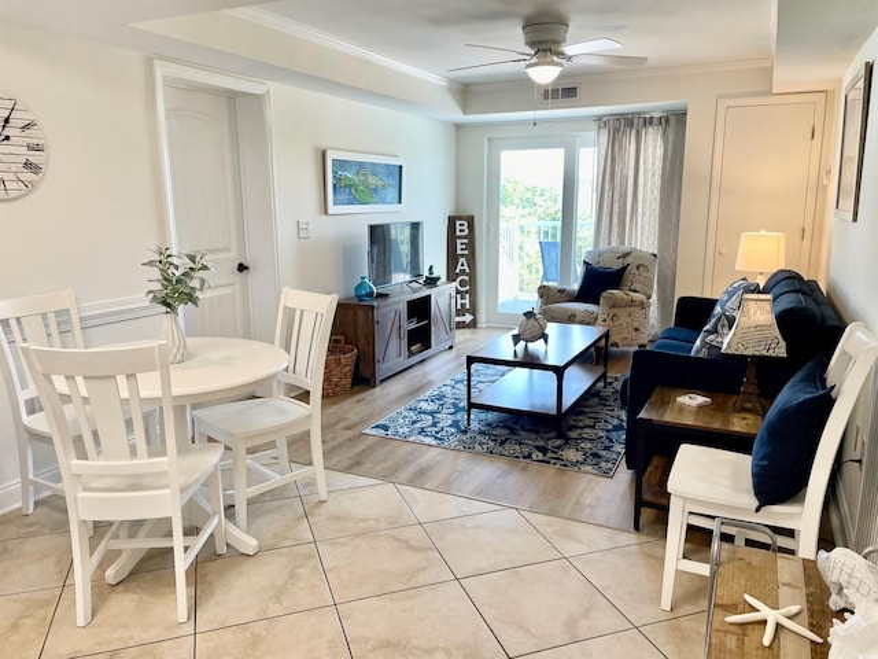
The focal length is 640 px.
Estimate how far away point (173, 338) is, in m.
2.73
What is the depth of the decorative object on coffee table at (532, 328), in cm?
425.8
